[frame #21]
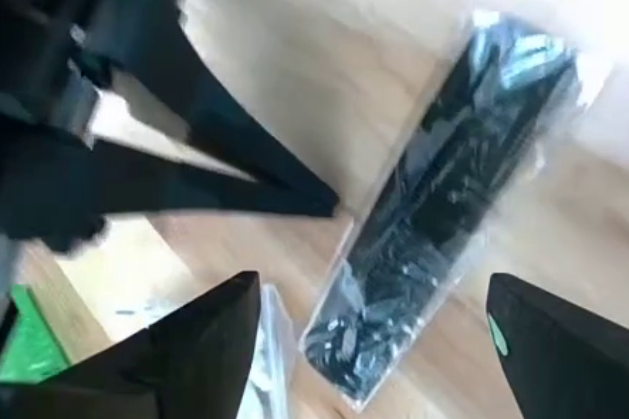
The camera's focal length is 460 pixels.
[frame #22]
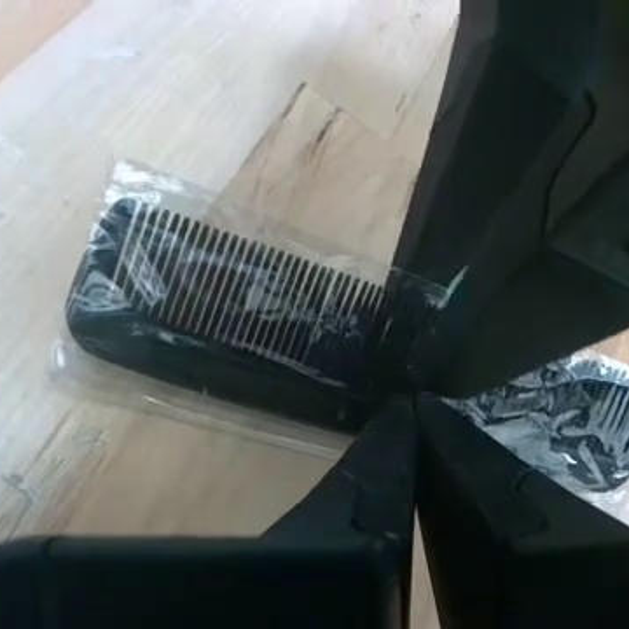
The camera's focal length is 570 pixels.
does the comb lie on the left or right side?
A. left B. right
A
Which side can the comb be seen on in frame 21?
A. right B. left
A
